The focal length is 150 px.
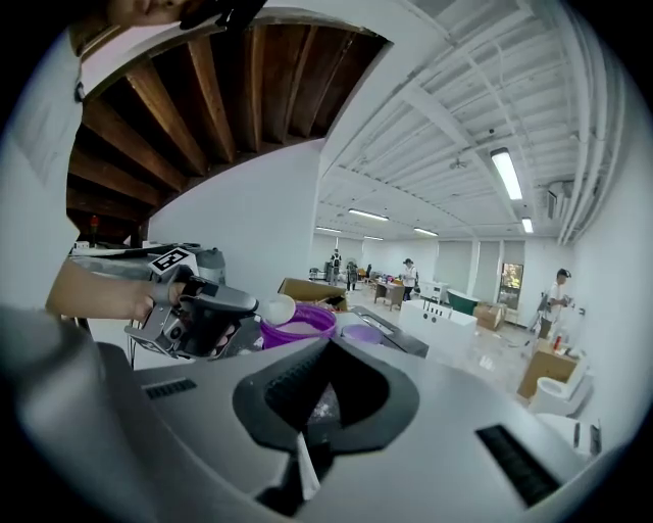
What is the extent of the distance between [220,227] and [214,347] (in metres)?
1.511

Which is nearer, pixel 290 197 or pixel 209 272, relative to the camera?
pixel 209 272

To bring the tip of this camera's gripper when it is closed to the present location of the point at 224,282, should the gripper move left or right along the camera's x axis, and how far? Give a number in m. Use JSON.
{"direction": "left", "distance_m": 0.900}

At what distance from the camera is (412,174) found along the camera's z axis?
2.060m

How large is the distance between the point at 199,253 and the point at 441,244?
6.955 meters

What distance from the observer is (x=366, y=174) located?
243.3 centimetres

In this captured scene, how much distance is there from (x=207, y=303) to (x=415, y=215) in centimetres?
478.2

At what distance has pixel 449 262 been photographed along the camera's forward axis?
494.2cm

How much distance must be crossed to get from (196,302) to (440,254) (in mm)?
6904

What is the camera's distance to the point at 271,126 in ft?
3.450

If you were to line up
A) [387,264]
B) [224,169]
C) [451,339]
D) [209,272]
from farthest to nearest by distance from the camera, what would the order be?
[387,264]
[451,339]
[224,169]
[209,272]

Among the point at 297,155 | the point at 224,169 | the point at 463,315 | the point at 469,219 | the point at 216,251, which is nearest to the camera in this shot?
the point at 216,251

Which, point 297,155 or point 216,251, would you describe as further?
point 297,155

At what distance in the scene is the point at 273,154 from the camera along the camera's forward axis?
4.523 feet

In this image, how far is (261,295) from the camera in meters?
1.563

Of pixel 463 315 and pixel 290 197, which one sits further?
pixel 463 315

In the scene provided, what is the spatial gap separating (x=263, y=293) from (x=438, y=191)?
11.236 feet

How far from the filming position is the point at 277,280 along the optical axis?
63.94 inches

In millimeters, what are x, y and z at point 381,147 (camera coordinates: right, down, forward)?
(668, -1493, 1687)

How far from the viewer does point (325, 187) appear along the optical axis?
10.169 ft

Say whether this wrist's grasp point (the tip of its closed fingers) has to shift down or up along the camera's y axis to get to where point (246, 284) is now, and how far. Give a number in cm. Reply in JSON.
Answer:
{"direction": "down", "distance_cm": 18.3}

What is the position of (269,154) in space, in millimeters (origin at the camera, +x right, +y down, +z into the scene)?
(-629, -1120, 1360)

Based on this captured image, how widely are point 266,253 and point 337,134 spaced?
4.674ft

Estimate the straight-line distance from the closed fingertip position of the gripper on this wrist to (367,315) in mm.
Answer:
1614

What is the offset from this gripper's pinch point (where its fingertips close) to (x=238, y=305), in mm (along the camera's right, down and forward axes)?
(-113, 5, 74)

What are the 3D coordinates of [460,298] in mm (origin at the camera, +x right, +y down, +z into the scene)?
(4285, 1215, 4081)

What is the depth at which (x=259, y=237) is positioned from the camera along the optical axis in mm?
1481
